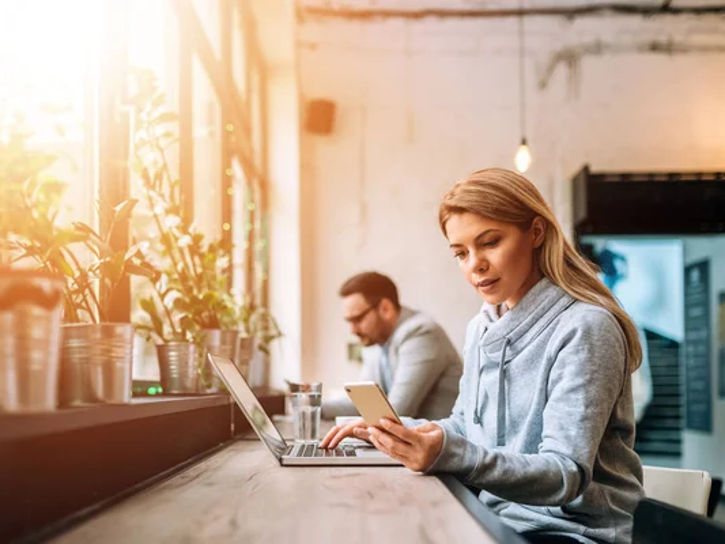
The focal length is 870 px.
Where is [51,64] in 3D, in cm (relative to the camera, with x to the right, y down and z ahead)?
(-63, -42, 178)

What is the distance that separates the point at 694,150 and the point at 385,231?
2230 millimetres

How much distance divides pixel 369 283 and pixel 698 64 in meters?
3.46

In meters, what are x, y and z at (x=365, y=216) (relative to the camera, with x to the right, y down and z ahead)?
(0.02, -0.39, 6.18)

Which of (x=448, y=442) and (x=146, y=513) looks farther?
(x=448, y=442)

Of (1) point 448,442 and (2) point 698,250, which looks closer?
(1) point 448,442

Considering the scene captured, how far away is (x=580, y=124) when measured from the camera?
20.3ft

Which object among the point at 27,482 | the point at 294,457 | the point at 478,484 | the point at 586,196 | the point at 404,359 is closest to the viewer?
the point at 27,482

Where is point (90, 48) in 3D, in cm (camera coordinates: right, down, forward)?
(-65, -53, 207)

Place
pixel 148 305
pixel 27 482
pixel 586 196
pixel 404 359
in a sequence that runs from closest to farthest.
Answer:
1. pixel 27 482
2. pixel 148 305
3. pixel 404 359
4. pixel 586 196

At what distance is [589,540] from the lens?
65.5 inches

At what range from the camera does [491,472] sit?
158cm

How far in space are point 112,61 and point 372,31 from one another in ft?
14.5

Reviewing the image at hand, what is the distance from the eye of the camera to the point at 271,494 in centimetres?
143

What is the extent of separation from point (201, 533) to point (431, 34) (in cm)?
560

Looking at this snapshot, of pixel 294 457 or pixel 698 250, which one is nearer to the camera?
pixel 294 457

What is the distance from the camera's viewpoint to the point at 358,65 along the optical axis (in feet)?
20.5

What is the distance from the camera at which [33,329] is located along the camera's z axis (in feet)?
3.18

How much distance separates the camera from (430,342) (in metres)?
3.78

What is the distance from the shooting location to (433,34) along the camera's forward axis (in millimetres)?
6268

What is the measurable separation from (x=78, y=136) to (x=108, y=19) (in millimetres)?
314

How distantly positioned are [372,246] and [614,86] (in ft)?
6.74

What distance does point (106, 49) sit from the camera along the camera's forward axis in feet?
6.76
